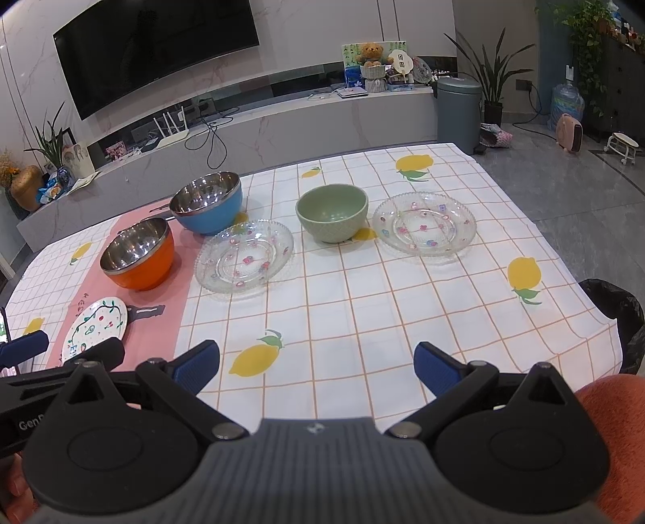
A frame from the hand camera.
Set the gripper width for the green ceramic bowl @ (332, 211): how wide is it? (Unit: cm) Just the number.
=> 10
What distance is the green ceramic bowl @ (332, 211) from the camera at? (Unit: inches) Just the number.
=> 18
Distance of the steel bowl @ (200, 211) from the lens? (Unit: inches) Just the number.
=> 17
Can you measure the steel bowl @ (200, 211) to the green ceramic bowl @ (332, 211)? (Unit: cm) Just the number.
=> 20
